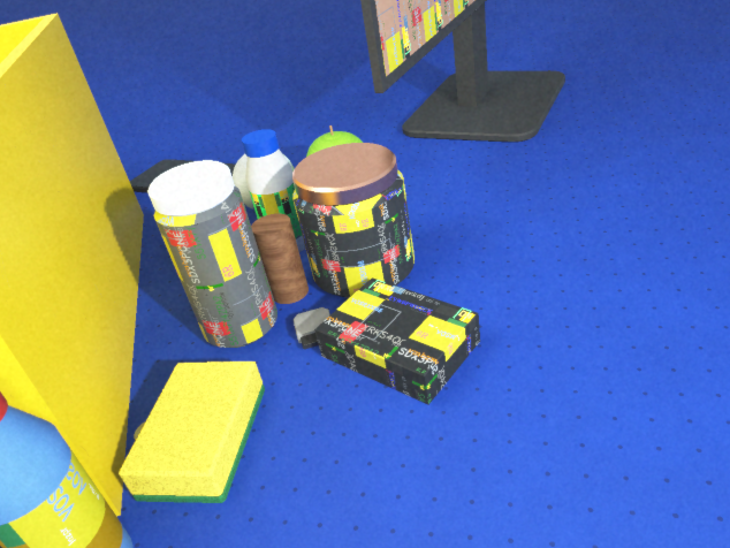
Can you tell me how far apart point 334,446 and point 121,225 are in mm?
323

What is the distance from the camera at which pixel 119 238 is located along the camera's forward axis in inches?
21.41

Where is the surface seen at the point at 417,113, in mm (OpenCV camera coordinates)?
(69, -211, 777)

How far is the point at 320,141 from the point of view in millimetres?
619

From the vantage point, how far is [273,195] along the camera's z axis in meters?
0.53

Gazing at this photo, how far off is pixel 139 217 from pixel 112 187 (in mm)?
89

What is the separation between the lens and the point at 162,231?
411 mm

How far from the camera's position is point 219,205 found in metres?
0.40

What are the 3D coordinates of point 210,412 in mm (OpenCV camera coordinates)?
(-96, 86, 377)

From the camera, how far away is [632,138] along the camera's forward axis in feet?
2.12

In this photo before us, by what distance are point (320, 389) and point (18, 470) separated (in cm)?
19.3

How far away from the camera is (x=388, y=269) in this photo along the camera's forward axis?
1.568ft

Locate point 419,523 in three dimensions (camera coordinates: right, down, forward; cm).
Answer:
(3.0, 13.4, 32.5)

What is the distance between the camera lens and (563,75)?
80.5 cm

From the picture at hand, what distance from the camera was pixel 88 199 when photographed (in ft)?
1.58
